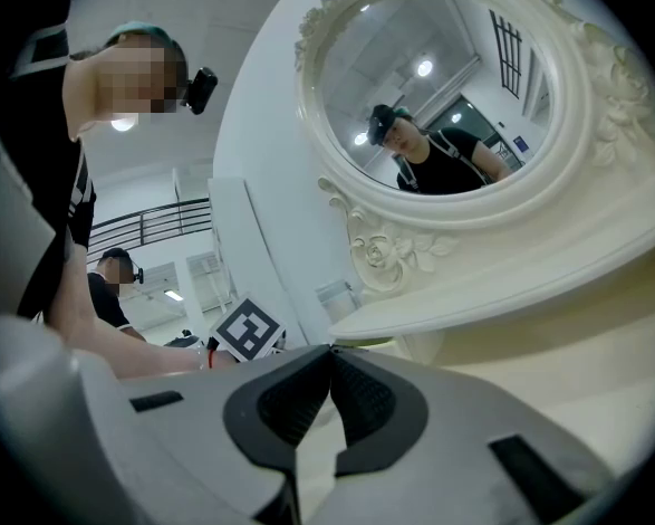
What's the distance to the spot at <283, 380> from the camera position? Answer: About 65 mm.
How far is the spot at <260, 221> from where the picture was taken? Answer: About 996 mm.
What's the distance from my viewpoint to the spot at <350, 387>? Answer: About 80 mm.
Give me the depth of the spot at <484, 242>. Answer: About 184 mm.
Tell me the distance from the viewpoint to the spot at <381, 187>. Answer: About 281 mm.
